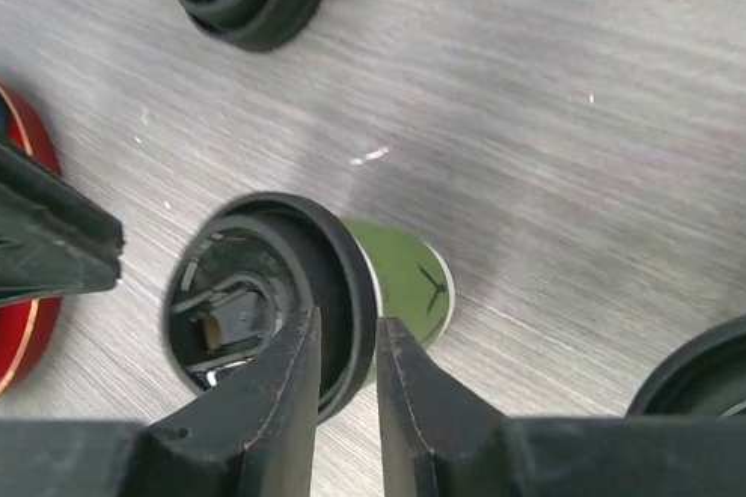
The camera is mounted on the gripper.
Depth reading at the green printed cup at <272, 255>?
Roughly 7.6 in
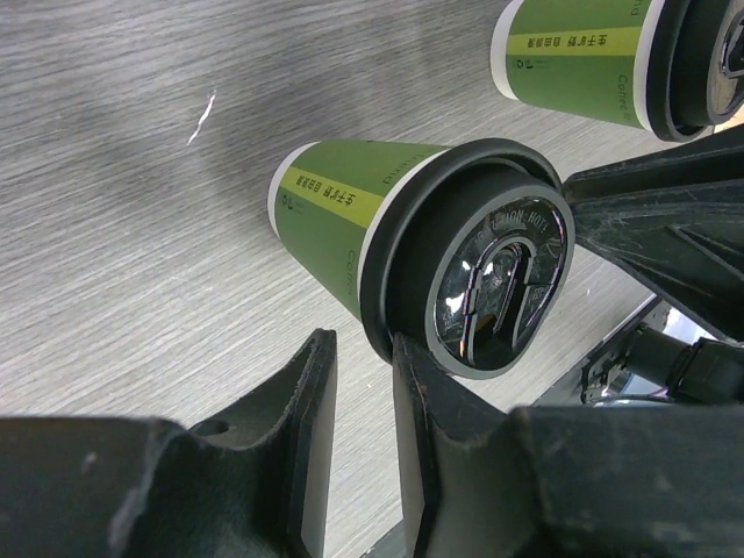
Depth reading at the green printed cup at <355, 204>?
Roughly 6.0 in
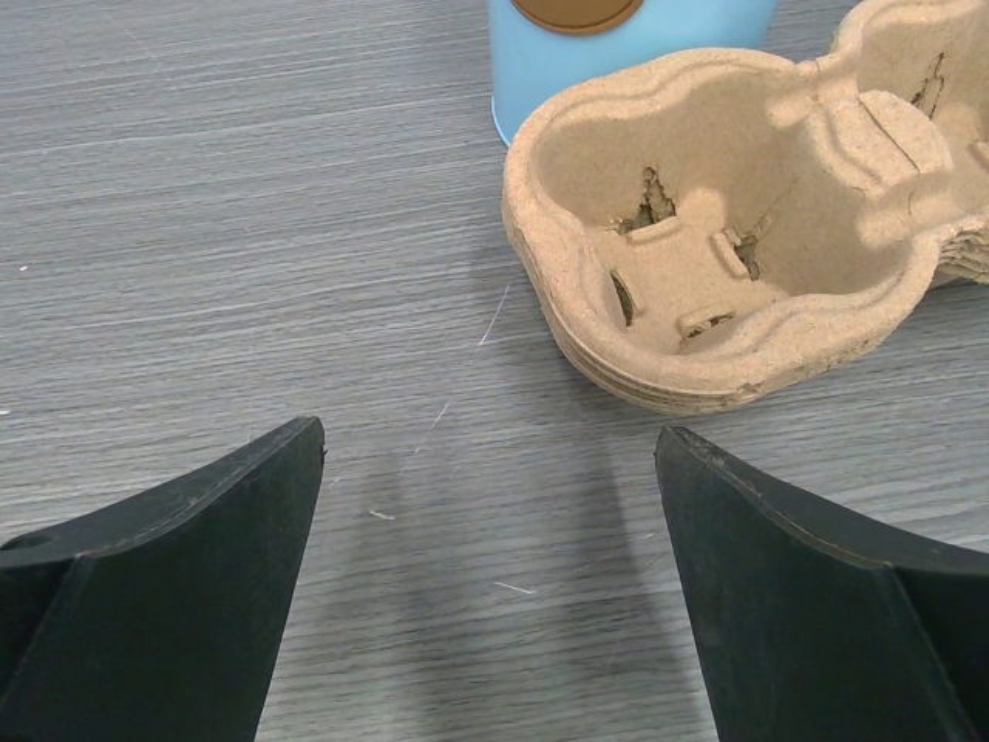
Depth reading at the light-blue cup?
Roughly 8.0 in
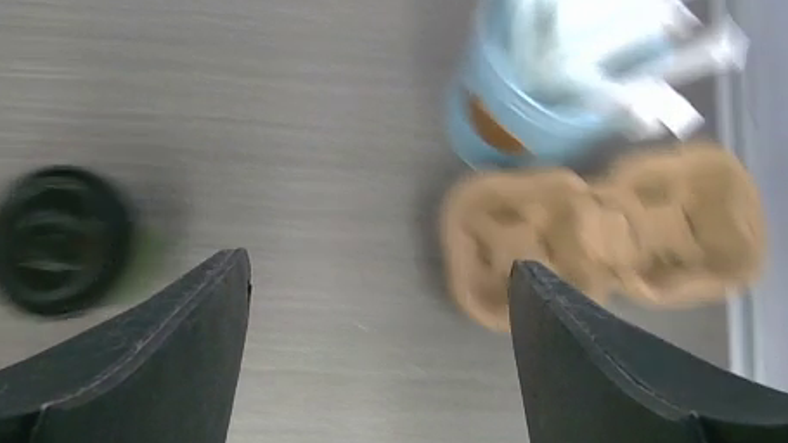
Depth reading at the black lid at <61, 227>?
Roughly 14.8 in
